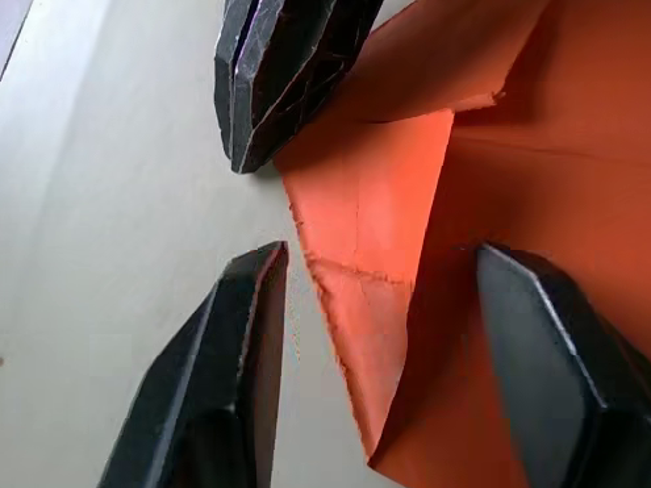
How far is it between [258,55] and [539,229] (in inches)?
2.63

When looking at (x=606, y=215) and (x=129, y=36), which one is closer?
(x=606, y=215)

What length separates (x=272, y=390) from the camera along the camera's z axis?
3.22 inches

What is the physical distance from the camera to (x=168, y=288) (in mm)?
139

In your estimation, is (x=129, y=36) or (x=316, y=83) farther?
(x=129, y=36)

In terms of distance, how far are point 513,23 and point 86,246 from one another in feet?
0.446

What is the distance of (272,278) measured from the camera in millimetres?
82

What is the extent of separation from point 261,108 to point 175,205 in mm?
50

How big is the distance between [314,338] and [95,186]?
0.322 feet

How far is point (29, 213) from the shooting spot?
18.2 cm

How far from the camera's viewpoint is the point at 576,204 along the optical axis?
0.328 ft

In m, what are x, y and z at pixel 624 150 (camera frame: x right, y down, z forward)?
(0.061, -0.019, 0.102)

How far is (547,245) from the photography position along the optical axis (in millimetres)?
98

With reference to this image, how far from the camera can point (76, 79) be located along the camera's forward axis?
0.196 meters

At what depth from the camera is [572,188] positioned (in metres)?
0.101

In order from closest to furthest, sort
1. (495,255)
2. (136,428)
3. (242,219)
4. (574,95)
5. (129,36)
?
(136,428) < (495,255) < (574,95) < (242,219) < (129,36)

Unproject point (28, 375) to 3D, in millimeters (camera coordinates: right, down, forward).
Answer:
(-87, 38, 154)

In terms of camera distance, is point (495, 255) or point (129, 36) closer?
point (495, 255)

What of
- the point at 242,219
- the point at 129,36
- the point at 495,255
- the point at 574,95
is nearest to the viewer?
the point at 495,255

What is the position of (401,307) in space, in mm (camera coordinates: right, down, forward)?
(15, 12, 102)

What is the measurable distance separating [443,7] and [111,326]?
0.405 feet

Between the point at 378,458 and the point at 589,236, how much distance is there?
5.9cm

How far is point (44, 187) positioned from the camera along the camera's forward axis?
0.603 feet
